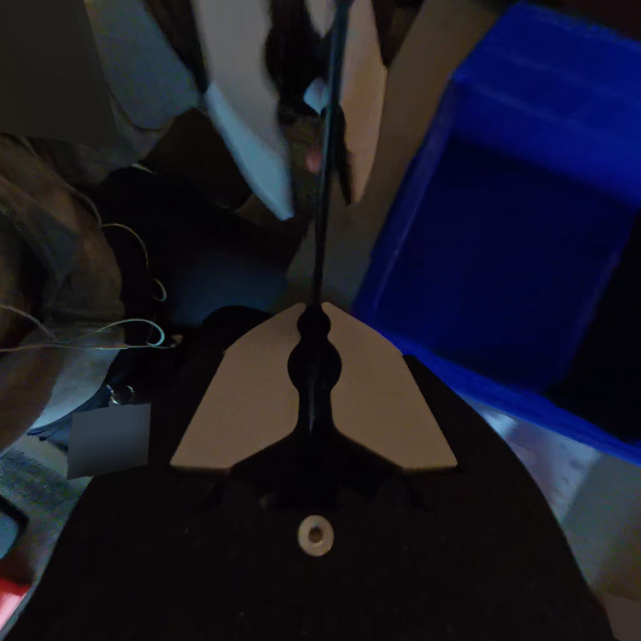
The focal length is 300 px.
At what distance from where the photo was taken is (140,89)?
0.213m

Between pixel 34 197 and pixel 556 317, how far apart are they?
45.2cm

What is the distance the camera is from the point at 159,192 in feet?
1.282

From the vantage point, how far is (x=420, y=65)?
279 millimetres

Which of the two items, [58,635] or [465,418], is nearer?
[58,635]

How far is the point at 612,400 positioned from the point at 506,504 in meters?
0.231

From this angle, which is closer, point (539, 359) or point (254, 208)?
point (539, 359)

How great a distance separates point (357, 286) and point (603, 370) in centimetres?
20.1

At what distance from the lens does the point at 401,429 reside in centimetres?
7.1

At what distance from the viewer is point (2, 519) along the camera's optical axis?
1.188 ft

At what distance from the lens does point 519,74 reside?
0.204m

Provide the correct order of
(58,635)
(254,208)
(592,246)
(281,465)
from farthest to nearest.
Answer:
1. (254,208)
2. (592,246)
3. (281,465)
4. (58,635)

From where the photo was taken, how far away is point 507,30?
184 millimetres

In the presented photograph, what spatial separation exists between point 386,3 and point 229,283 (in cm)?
31.6

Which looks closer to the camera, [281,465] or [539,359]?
[281,465]

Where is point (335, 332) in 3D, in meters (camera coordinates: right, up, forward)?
(0.005, -0.005, 0.104)

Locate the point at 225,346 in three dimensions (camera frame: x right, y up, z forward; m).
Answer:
(-0.087, -0.024, 0.268)

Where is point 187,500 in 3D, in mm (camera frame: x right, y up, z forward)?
(-26, -35, 56)

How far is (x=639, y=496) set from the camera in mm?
270

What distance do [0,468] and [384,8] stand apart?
158.5cm

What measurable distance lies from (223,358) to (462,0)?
384 millimetres

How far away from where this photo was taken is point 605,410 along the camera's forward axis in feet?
0.702

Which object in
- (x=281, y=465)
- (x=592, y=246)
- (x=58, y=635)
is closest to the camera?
(x=58, y=635)
